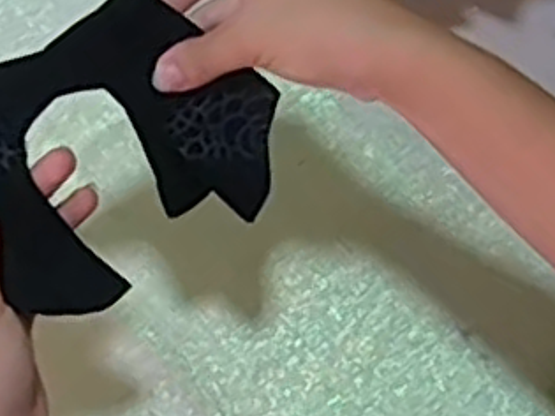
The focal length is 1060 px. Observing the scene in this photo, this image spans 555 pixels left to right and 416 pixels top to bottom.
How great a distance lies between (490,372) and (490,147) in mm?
242

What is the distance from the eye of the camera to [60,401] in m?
0.622

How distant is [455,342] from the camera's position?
63.1 centimetres

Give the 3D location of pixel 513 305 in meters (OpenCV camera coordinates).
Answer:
(0.143, 0.059, 0.636)

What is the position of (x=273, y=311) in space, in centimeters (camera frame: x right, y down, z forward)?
(-0.2, 6.2, 64.1)

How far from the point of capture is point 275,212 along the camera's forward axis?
652mm

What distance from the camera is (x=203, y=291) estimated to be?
0.642 m

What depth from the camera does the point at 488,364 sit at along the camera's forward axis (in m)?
0.628

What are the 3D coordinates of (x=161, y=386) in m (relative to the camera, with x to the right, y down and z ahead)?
(-0.068, 0.104, 0.628)

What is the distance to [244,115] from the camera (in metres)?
0.460

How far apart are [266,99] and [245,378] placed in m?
0.228

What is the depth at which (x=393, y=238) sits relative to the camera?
0.651m

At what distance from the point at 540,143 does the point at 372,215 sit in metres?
0.244

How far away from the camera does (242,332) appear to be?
638 mm

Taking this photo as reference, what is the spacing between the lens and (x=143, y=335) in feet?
2.092

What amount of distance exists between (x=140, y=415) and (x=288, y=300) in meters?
0.109
